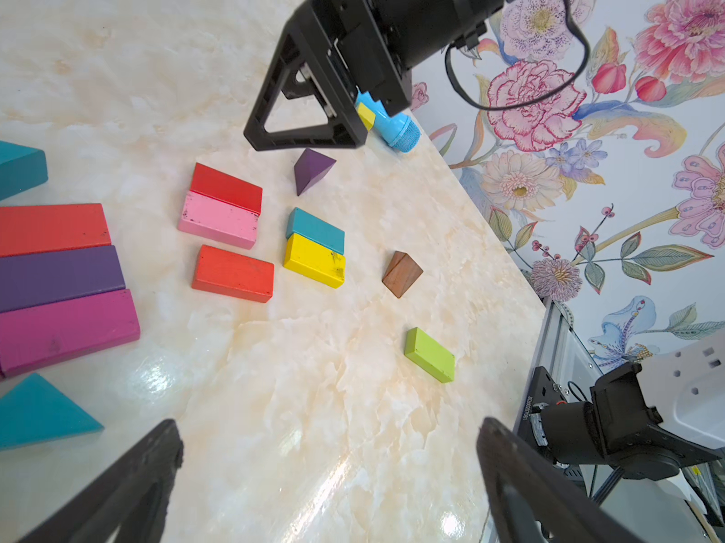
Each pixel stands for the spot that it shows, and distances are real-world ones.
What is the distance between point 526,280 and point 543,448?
30.8 cm

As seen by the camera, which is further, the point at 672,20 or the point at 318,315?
the point at 672,20

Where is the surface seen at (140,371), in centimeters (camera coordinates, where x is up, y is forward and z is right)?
(-5.8, 17.8, -13.9)

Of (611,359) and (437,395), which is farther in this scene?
(611,359)

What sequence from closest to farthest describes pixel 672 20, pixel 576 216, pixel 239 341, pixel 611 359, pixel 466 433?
pixel 239 341 < pixel 466 433 < pixel 672 20 < pixel 576 216 < pixel 611 359

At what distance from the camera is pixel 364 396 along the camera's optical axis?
27.9cm

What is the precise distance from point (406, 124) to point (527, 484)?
18.48 inches

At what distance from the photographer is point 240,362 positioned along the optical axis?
22.0 centimetres

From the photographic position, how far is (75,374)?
0.517 feet

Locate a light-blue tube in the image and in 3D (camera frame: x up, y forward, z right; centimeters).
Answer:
(399, 128), at (20.6, 47.1, 5.3)

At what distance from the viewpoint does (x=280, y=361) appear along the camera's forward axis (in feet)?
0.79

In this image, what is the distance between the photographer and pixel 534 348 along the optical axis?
529 mm

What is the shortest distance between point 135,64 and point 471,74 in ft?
1.85

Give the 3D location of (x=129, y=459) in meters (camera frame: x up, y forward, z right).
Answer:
(-0.044, 0.071, -0.058)

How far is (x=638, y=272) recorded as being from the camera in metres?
0.58

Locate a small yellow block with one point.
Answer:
(365,115)

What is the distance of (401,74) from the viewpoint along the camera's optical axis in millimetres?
162

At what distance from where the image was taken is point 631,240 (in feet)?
1.87

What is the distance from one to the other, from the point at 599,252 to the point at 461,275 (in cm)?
30.3
